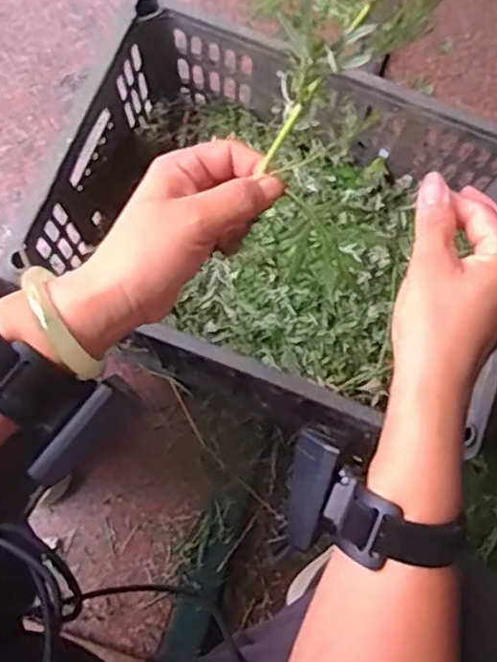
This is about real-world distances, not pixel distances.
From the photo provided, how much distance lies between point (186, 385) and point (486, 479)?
387 mm

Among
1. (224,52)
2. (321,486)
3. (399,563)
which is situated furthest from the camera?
(224,52)

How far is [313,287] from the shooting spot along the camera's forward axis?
68.4 centimetres

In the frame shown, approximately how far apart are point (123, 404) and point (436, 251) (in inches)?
20.88

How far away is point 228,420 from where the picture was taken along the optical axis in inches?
31.04

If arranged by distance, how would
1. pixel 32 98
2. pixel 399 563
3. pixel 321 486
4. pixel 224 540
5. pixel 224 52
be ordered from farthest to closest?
pixel 32 98 > pixel 224 540 > pixel 224 52 > pixel 321 486 > pixel 399 563

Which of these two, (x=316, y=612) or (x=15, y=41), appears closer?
(x=316, y=612)

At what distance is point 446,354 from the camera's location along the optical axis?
31.8cm

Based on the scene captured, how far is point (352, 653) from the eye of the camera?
1.027 ft

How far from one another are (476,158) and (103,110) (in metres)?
0.37

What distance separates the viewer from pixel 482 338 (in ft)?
1.06

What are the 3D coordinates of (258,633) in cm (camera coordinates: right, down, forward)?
(0.7, 19.7, 42.5)

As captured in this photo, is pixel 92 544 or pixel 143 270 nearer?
pixel 143 270

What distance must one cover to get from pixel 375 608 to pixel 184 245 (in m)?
0.20

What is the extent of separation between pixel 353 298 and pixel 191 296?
0.566ft

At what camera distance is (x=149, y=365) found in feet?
2.62

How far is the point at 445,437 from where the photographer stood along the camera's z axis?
0.32m

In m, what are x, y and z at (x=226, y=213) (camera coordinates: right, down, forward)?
(-0.010, -0.058, 0.321)

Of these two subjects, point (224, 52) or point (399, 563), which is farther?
point (224, 52)

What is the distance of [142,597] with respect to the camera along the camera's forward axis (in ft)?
2.49

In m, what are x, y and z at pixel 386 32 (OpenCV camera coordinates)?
(0.063, -0.136, 0.293)

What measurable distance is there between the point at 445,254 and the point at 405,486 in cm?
11.8

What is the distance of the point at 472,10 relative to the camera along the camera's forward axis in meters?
0.91
